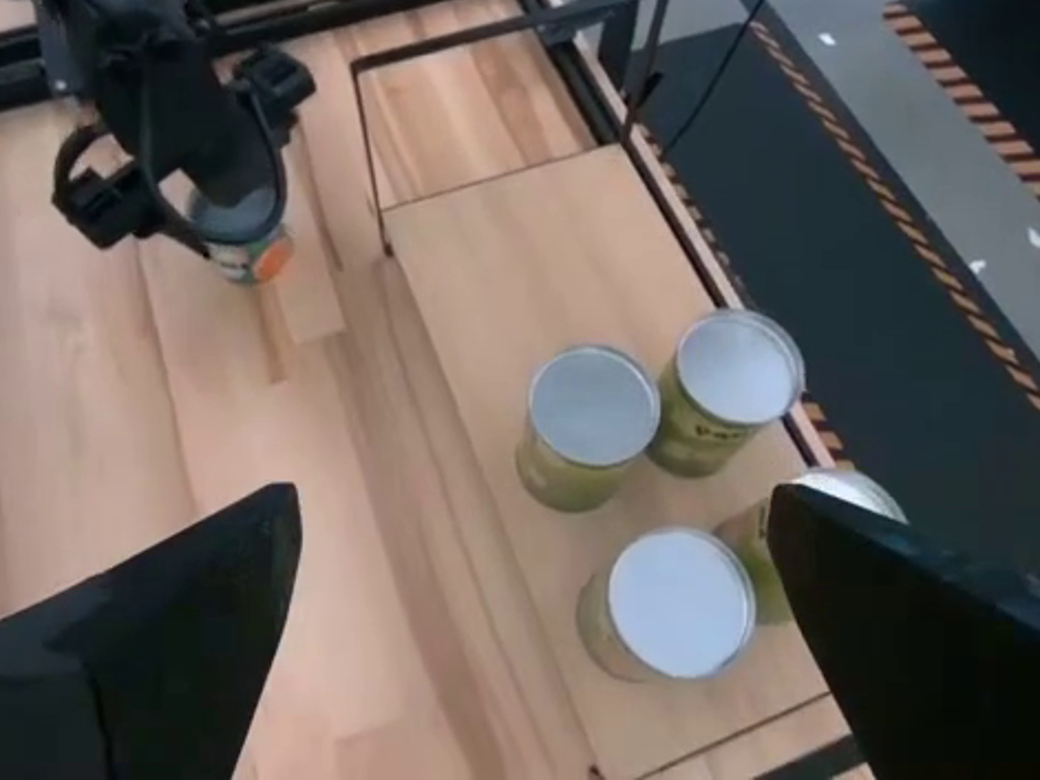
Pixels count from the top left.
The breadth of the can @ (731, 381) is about 56 millimetres.
